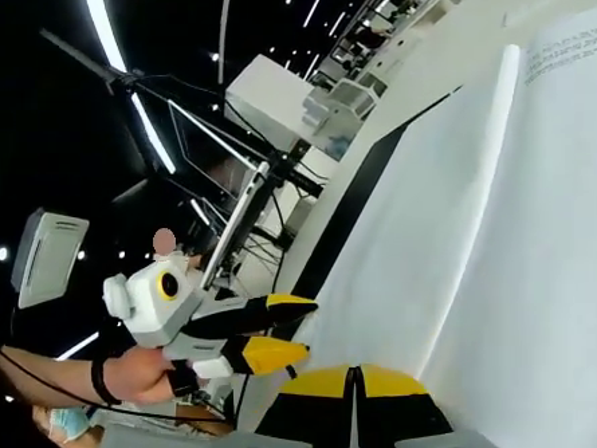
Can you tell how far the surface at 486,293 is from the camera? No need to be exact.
8 centimeters
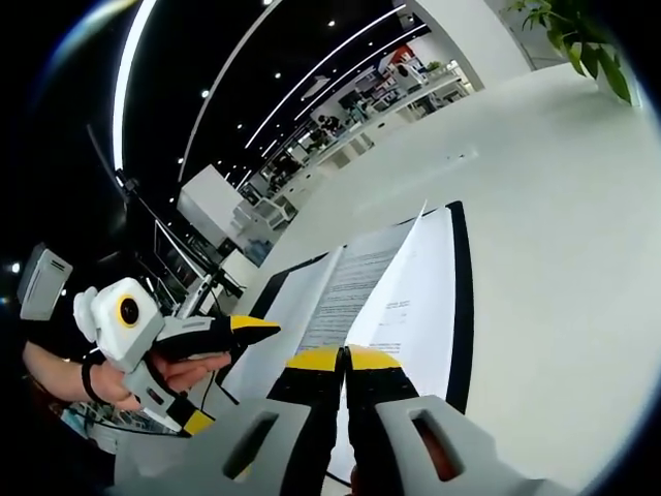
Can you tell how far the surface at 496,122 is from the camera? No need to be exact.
32 centimeters
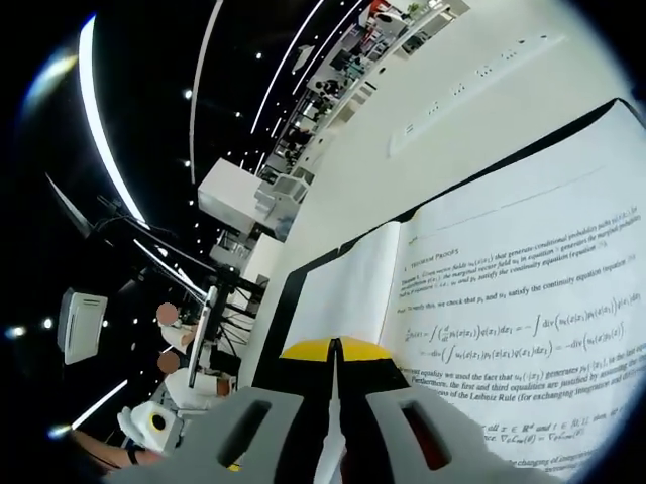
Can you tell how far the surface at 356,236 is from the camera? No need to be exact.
22 centimeters
